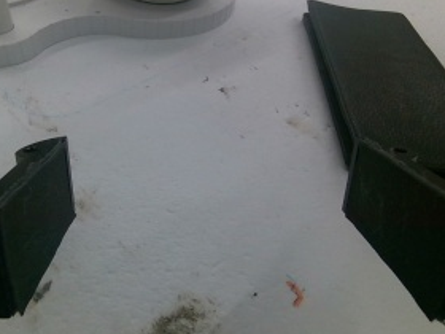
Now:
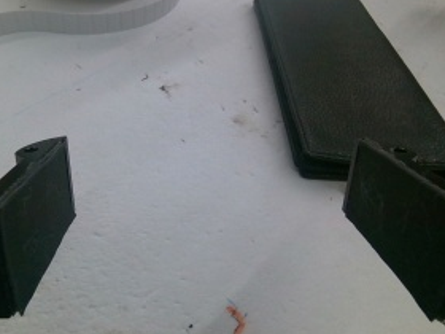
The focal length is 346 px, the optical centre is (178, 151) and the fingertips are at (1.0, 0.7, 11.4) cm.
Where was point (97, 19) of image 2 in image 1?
[161, 26]
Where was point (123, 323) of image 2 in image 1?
[195, 286]
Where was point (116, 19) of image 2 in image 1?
[178, 27]
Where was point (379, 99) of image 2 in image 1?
[426, 109]
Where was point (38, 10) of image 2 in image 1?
[111, 15]
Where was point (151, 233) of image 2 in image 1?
[218, 213]
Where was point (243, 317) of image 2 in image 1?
[302, 291]
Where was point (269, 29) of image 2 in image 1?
[320, 40]
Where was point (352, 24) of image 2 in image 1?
[398, 39]
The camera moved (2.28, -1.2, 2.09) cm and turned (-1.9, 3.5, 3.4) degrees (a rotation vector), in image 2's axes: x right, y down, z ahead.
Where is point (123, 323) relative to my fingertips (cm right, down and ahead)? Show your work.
In image 1: (195, 286)
Lens distortion: small
Without the rotation = (195, 286) rotated by (1.9, -3.5, -3.4) degrees = (181, 272)
Shift in x = 181 - 123 = 58 px
Pixels from centre = 181 - 178 = 3 px
Depth = (focal length · move right - pixels from centre · move ahead) / shift = (346 · 2.28 - 3 · 2.09) / 58 = (788.88 - 6.27) / 58 = 782.61 / 58 = 13.5 cm
Right of the camera = (x - centre x) · depth / focal length = (123 - 178) · 13.5 / 346 = -2.1 cm
Down from the camera = (y - centre y) · depth / focal length = (323 - 151) · 13.5 / 346 = 6.7 cm
Offset = (right, down, depth) - fingertips = (-2.1, 6.7, 13.5) - (1.0, 0.7, 11.4) = (-3.1, 6.0, 2.1) cm
Between the fingers? no
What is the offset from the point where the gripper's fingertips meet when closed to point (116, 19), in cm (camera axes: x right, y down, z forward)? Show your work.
In image 1: (178, 27)
Lens distortion: small
Without the rotation = (178, 27) rotated by (1.9, -3.5, -3.4) degrees = (149, 14)
Shift in x = 149 - 116 = 33 px
Pixels from centre = 149 - 178 = -29 px
Depth = (focal length · move right - pixels from centre · move ahead) / shift = (346 · 2.28 - (-29) · 2.09) / 33 = (788.88 - (-60.61)) / 33 = 849.49 / 33 = 25.7 cm
Right of the camera = (x - centre x) · depth / focal length = (116 - 178) · 25.7 / 346 = -4.6 cm
Down from the camera = (y - centre y) · depth / focal length = (19 - 151) · 25.7 / 346 = -9.8 cm
Offset = (right, down, depth) - fingertips = (-4.6, -9.8, 25.7) - (1.0, 0.7, 11.4) = (-5.6, -10.5, 14.3) cm
Between the fingers? no
